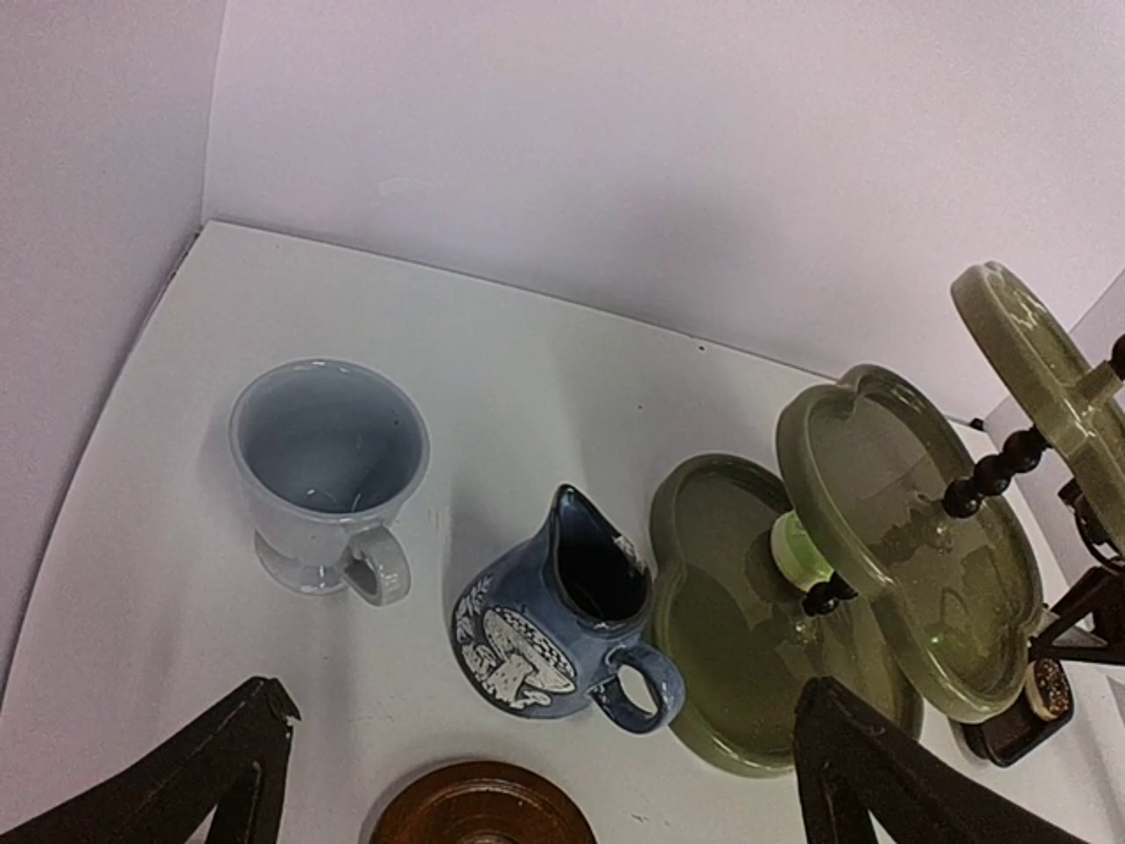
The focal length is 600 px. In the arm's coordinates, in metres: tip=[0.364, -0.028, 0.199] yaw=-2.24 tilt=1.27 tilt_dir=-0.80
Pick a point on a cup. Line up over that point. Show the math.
Cup: pixel (329, 443)
Where the gripper would land: (381, 820)
Error right in the picture ~ -0.059 m
Error up in the picture ~ 0.164 m
Picture right, in the arm's axes = (cos(yaw), sin(yaw)) = (cos(-2.24), sin(-2.24)) = (-0.620, -0.784)
Picture up, in the arm's axes = (-sin(yaw), cos(yaw)) = (0.784, -0.620)
Move = error right * picture right + error up * picture up = -0.059 * (-0.620, -0.784) + 0.164 * (0.784, -0.620) = (0.165, -0.055) m
Goal = tip + move = (0.364, -0.028) + (0.165, -0.055) = (0.529, -0.083) m
Length of the move = sqrt(0.165**2 + (-0.055)**2) = 0.174 m
Lined up already (within 0.02 m)? 0.174 >= 0.02, so no
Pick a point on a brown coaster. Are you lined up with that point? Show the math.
Brown coaster: pixel (470, 800)
Where the gripper would land: (381, 820)
Error right in the picture ~ 0.039 m
Error up in the picture ~ 0.015 m
Picture right, in the arm's axes = (cos(yaw), sin(yaw)) = (cos(-2.24), sin(-2.24)) = (-0.620, -0.784)
Picture up, in the arm's axes = (-sin(yaw), cos(yaw)) = (0.784, -0.620)
Move = error right * picture right + error up * picture up = 0.039 * (-0.620, -0.784) + 0.015 * (0.784, -0.620) = (-0.012, -0.040) m
Goal = tip + move = (0.364, -0.028) + (-0.012, -0.040) = (0.352, -0.068) m
Length of the move = sqrt((-0.012)**2 + (-0.040)**2) = 0.042 m
Lined up (within 0.02 m)? 0.042 >= 0.02, so no
